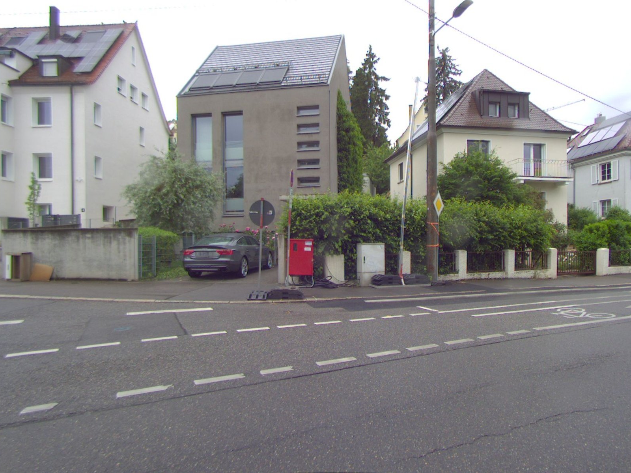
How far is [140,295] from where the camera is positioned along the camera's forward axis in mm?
8811

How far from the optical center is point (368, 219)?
11.6 m

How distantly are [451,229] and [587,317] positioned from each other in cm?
649

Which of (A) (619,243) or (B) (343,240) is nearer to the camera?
(B) (343,240)

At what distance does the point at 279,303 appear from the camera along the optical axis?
8424 mm

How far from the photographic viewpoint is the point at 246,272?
13.0 metres

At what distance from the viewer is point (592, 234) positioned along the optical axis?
17.1 metres

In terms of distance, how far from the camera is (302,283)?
10829 millimetres

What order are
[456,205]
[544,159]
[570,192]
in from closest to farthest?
1. [456,205]
2. [544,159]
3. [570,192]

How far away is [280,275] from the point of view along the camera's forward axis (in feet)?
37.2

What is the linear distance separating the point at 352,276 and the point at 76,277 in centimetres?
827

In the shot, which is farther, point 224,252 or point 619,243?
point 619,243

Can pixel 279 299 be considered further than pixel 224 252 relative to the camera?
No

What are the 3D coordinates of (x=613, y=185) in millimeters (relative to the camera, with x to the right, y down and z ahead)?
(24416, -4067, 30511)

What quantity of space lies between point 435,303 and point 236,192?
1669cm

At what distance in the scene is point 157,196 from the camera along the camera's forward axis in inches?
584

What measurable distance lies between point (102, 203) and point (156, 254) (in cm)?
1444

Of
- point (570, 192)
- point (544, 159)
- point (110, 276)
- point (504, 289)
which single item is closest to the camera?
point (504, 289)

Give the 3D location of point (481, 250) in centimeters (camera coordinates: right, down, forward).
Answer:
(627, 51, 1431)

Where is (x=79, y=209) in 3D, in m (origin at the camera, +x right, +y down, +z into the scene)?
(-13.23, -1.45, 22.67)

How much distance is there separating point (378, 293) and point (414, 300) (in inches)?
35.7

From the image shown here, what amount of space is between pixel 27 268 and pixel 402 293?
36.5ft

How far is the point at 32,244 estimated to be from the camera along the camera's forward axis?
12.3 metres
